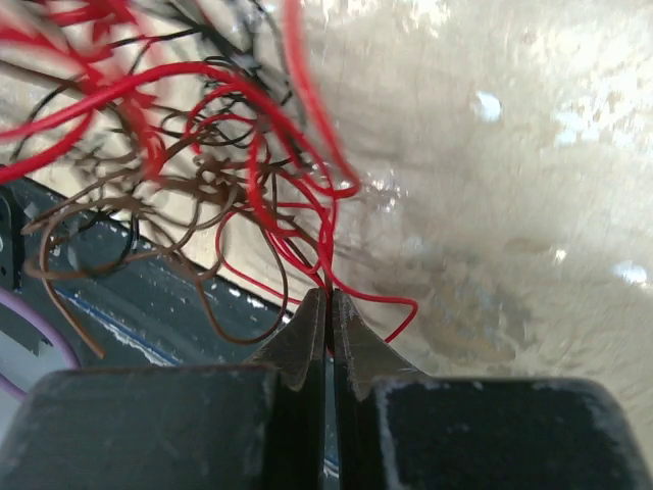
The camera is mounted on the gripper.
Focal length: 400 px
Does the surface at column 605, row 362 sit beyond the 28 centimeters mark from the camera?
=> nope
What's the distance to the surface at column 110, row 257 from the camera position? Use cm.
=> It's roughly 23.5 centimeters from the lens.
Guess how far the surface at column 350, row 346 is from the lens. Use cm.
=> I'd say 9.1 centimeters.
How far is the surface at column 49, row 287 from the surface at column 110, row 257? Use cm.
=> 5.9 centimeters or so.
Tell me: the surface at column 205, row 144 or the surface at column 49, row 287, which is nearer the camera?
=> Closer: the surface at column 205, row 144
